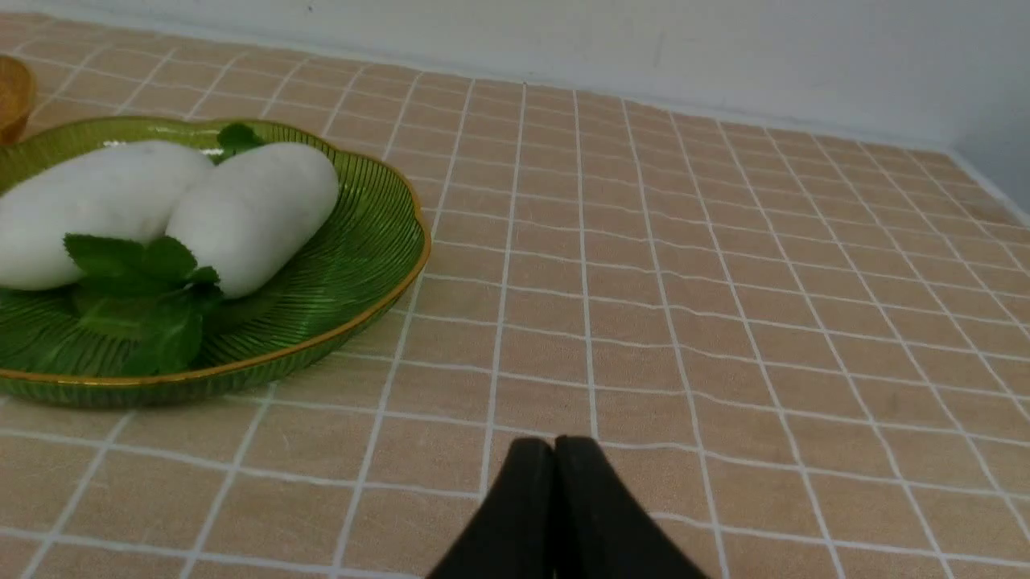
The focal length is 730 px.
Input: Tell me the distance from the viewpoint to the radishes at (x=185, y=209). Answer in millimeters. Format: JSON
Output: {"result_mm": 357}
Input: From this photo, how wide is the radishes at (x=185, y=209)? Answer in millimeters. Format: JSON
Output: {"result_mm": 62}
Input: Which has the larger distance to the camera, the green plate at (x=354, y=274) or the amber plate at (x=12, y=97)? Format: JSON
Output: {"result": "amber plate"}
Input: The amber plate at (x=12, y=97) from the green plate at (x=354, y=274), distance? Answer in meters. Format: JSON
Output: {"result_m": 0.278}
